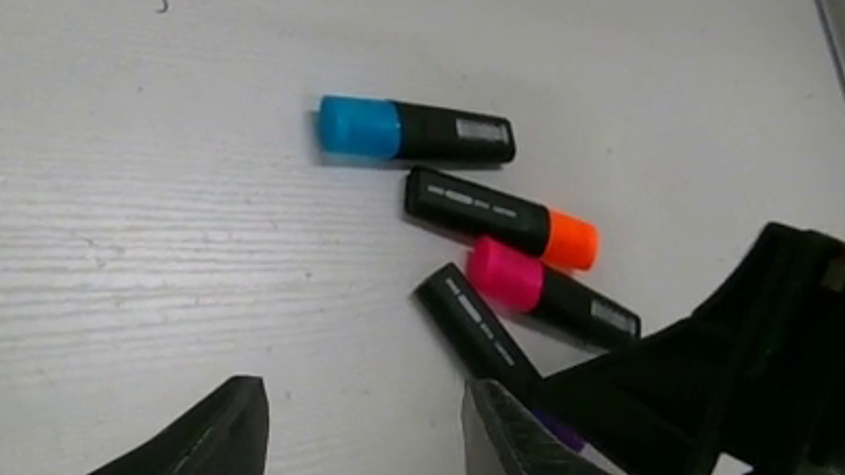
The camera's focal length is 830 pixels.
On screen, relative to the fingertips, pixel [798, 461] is lower.
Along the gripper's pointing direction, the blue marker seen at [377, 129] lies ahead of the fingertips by 20.2 cm.
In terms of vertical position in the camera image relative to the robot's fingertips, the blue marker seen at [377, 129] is further up.
